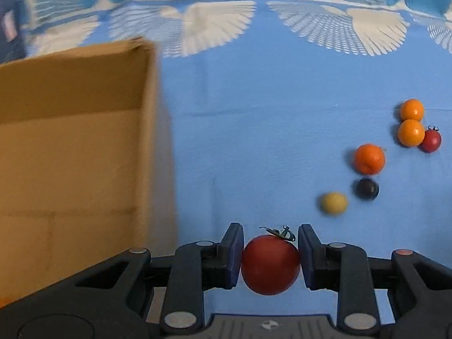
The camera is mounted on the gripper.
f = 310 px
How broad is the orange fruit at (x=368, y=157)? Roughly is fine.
Approx. 4 cm
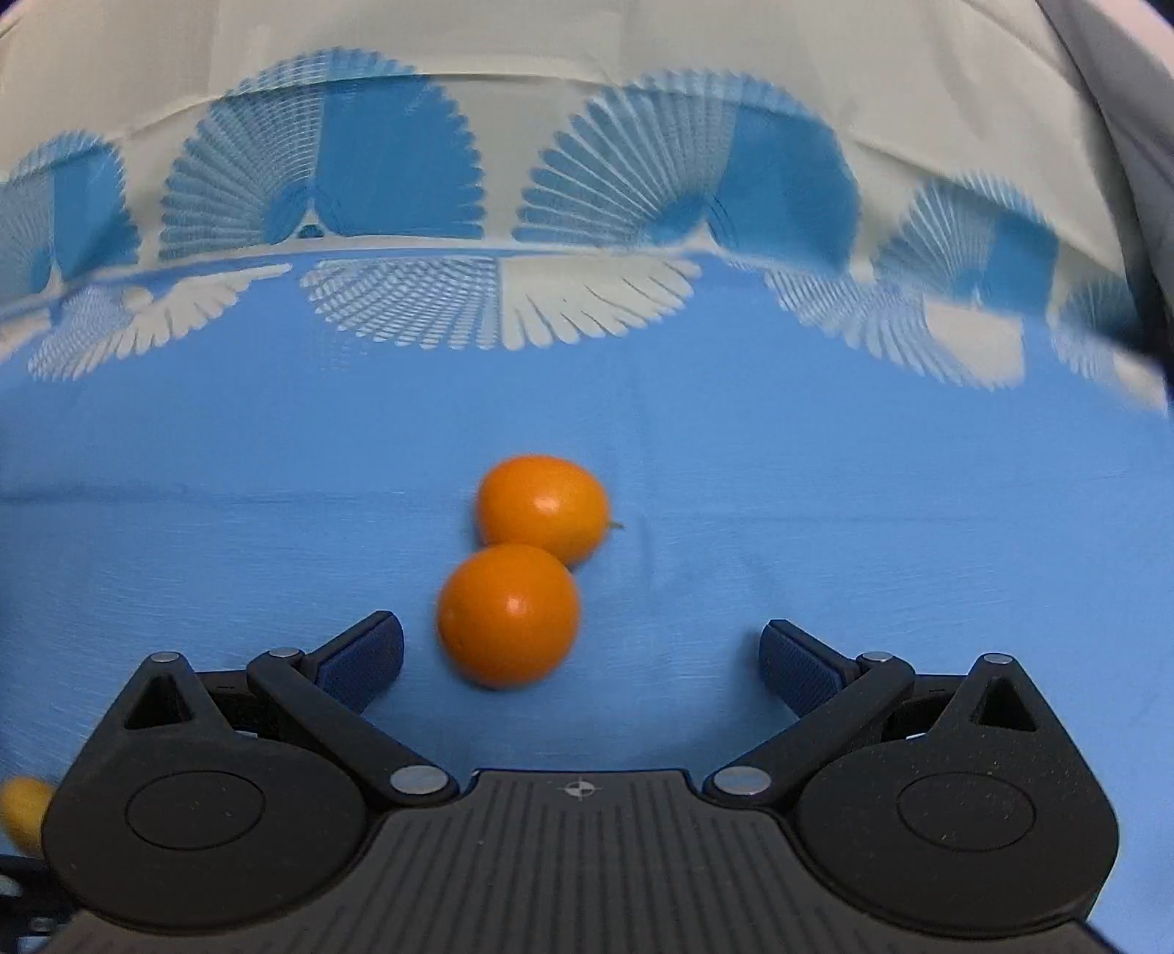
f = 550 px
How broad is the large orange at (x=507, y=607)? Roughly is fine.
Approx. 4 cm
